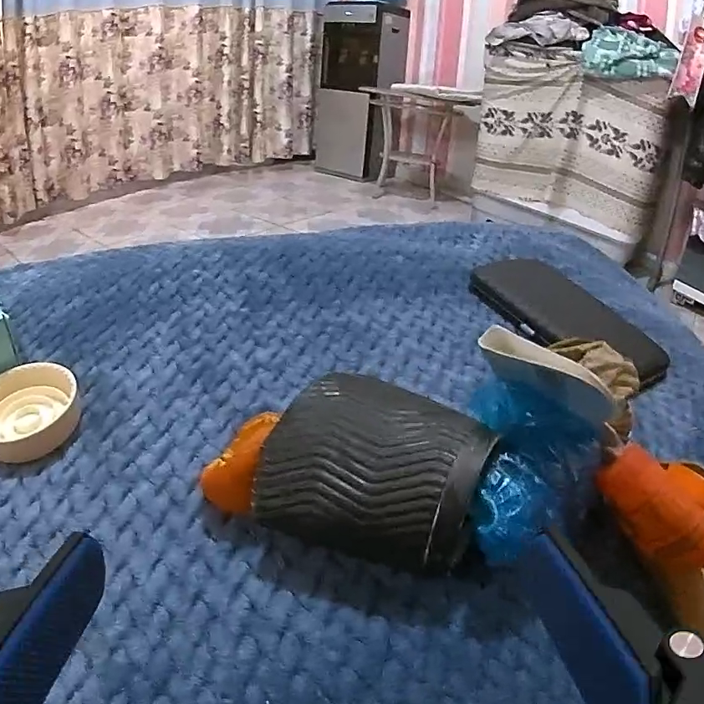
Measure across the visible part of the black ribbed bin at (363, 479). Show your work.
Physical span ≈ 7.4 cm
Edges: (266, 437), (473, 499)
Span in the image = √((473 − 266)² + (499 − 437)²) = 216 px
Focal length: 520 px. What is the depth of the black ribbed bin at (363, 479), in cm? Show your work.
Depth = focal length × physical span / span in the image = 520 × 7.4 / 216 = 17.8 cm
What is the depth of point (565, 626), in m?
0.08
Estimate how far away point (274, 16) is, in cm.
225.4
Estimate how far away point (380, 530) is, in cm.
16.1
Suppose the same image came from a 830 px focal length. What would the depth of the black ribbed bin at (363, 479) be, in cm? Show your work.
Depth = focal length × physical span / span in the image = 830 × 7.4 / 216 = 28.4 cm
